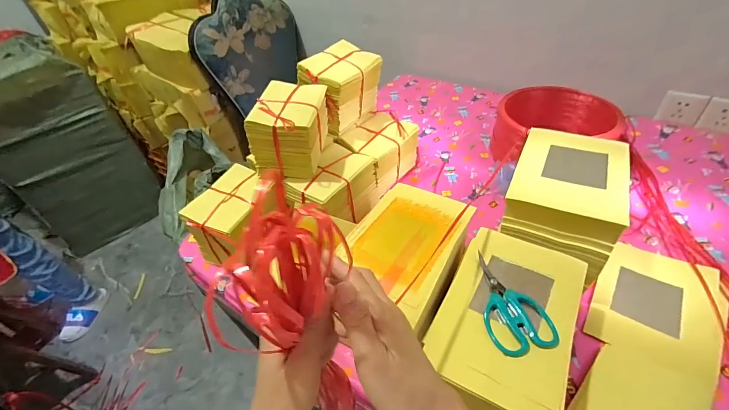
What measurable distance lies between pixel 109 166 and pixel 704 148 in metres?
2.284

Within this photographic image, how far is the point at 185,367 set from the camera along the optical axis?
49.40 inches

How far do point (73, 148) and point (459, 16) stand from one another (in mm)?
1668

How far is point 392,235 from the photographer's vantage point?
539mm

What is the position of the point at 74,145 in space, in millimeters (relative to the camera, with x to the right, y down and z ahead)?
(-1251, -255, 1441)

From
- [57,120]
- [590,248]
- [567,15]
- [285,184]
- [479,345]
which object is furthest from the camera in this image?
[57,120]

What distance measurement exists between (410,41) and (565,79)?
1.841 feet

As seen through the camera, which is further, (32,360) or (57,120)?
(57,120)

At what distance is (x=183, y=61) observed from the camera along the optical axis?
47.46 inches

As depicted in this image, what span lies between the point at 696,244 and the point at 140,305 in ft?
5.970

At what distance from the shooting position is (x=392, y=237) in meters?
0.536

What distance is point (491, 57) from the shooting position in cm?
116.0

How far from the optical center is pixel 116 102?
1611 millimetres

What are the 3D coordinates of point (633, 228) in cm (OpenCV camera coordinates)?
(53.5, 4.8, 66.3)

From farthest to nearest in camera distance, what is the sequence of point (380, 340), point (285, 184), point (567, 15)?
point (567, 15) > point (285, 184) > point (380, 340)

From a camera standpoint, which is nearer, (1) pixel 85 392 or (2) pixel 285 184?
(2) pixel 285 184

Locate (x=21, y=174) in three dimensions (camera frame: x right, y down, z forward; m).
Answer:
(-1.349, -0.121, 1.311)

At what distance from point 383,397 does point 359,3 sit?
4.424ft

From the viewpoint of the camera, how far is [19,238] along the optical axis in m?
1.182

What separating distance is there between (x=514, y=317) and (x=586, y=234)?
175 millimetres

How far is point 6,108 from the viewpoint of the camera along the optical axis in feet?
4.136

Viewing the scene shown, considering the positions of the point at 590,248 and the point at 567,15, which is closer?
the point at 590,248

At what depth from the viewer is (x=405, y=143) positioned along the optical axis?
76.1 cm
